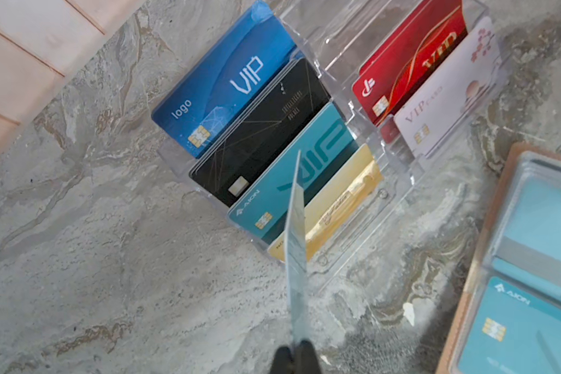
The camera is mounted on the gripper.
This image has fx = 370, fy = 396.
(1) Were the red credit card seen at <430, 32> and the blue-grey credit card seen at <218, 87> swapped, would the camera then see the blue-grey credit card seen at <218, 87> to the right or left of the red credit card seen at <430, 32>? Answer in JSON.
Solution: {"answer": "right"}
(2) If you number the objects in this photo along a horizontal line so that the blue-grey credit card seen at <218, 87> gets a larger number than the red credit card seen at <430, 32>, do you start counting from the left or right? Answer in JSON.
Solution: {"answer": "right"}
